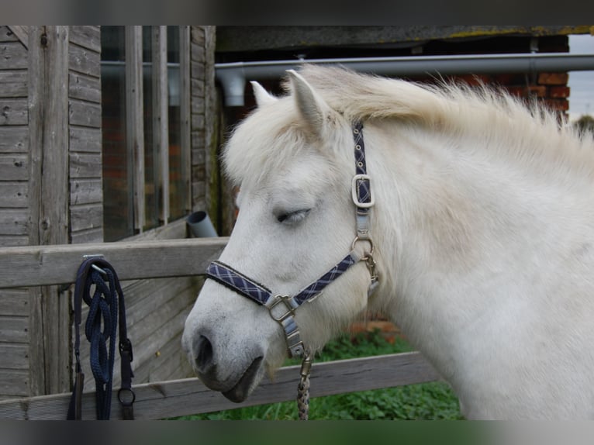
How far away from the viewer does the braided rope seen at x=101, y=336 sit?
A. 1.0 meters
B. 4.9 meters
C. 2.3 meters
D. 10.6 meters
C.
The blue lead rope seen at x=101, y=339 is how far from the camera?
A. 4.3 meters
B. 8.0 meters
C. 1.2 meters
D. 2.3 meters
D.
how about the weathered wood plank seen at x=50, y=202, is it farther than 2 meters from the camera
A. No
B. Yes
B.
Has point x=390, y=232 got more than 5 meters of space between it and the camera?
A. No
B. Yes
A.
